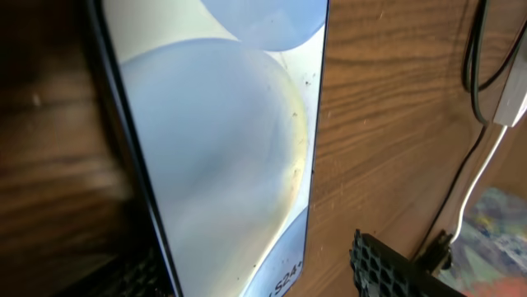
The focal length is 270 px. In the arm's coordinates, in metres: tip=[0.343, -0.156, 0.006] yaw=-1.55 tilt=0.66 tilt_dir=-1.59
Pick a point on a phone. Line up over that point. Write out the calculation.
Phone: pixel (212, 63)
Spot straight below the gripper: (243, 225)
Offset right in the picture ~ -0.007 m
Offset up in the picture ~ 0.061 m
Picture right, in the arm's axes = (cos(yaw), sin(yaw)) = (cos(-1.55), sin(-1.55)) = (0.021, -1.000)
Picture up, in the arm's axes = (-sin(yaw), cos(yaw)) = (1.000, 0.021)
Move = offset right * picture right + offset up * picture up = -0.007 * (0.021, -1.000) + 0.061 * (1.000, 0.021) = (0.061, 0.008) m
Target = tip + move = (0.343, -0.156) + (0.061, 0.008) = (0.404, -0.148) m
Length of the move = sqrt(0.061**2 + 0.008**2) = 0.062 m
Lined up already (within 0.02 m)? 0.062 >= 0.02, so no
